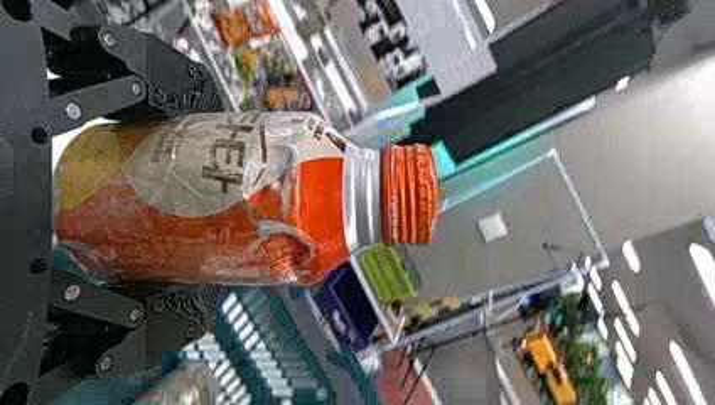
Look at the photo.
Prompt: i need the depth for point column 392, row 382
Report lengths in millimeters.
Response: Roughly 2858 mm.

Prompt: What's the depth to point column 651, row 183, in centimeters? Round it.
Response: Roughly 178 cm.

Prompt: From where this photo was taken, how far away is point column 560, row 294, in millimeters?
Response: Roughly 5458 mm.

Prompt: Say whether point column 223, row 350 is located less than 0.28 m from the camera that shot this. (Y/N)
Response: N.

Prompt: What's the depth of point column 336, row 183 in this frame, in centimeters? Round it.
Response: Roughly 13 cm.

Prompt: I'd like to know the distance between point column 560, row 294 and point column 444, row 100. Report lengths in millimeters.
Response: Roughly 5300 mm.

